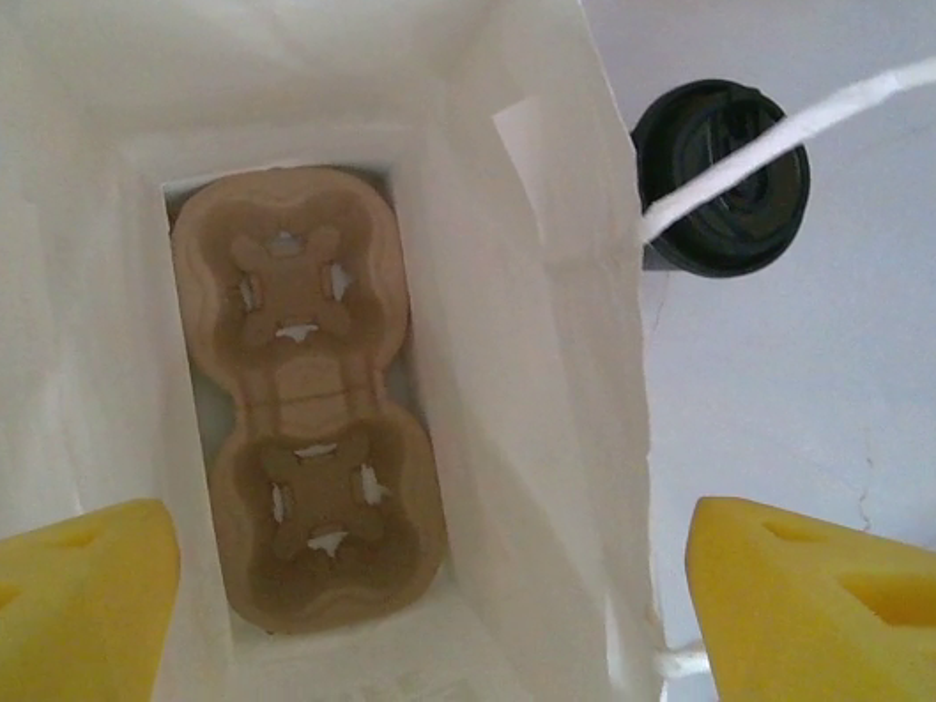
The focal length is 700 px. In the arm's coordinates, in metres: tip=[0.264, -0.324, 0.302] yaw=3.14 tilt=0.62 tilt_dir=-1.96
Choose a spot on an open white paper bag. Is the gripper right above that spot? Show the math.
Open white paper bag: pixel (508, 30)
Going straight down, the gripper lands at: (298, 412)
Offset right in the picture ~ 0.033 m
Offset up in the picture ~ 0.100 m
Picture right, in the arm's axes = (cos(yaw), sin(yaw)) = (cos(3.14), sin(3.14)) = (-1.000, 0.002)
Picture up, in the arm's axes = (-sin(yaw), cos(yaw)) = (-0.002, -1.000)
Move = offset right * picture right + offset up * picture up = 0.033 * (-1.000, 0.002) + 0.100 * (-0.002, -1.000) = (-0.033, -0.100) m
Target = tip + move = (0.264, -0.324) + (-0.033, -0.100) = (0.231, -0.424) m
Distance to move = sqrt((-0.033)**2 + (-0.100)**2) = 0.105 m
Lined up (within 0.02 m)? 0.105 >= 0.02, so no
